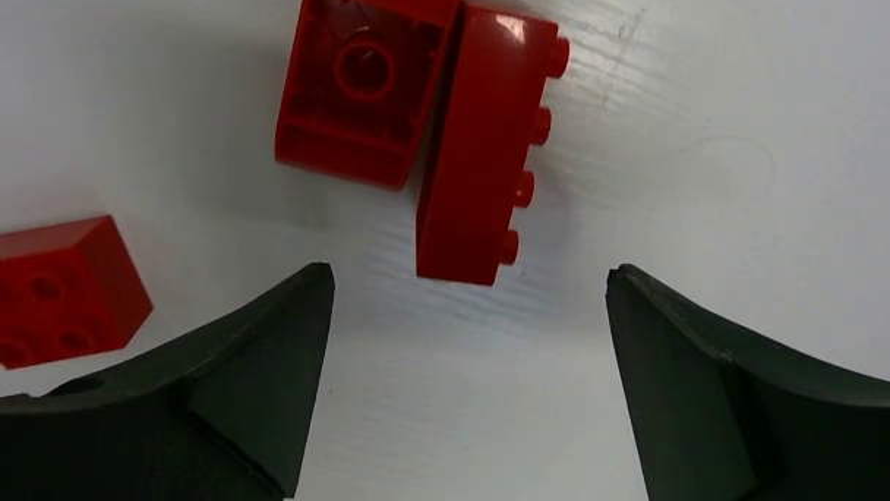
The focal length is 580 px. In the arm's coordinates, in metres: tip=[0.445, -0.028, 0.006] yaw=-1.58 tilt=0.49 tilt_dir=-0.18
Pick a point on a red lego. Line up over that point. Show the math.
Red lego: at (73, 295)
Spot straight below the gripper: (468, 275)
Error right in the picture ≈ -0.097 m
Error up in the picture ≈ 0.000 m
Picture right, in the arm's axes = (cos(yaw), sin(yaw)) = (cos(-1.58), sin(-1.58)) = (-0.009, -1.000)
Picture up, in the arm's axes = (-sin(yaw), cos(yaw)) = (1.000, -0.009)
Move = error right * picture right + error up * picture up = -0.097 * (-0.009, -1.000) + 0.000 * (1.000, -0.009) = (0.001, 0.097) m
Goal = tip + move = (0.445, -0.028) + (0.001, 0.097) = (0.446, 0.069) m
Distance to move = sqrt(0.001^2 + 0.097^2) = 0.097 m
Lined up to begin with (within 0.02 m)? 0.097 >= 0.02, so no
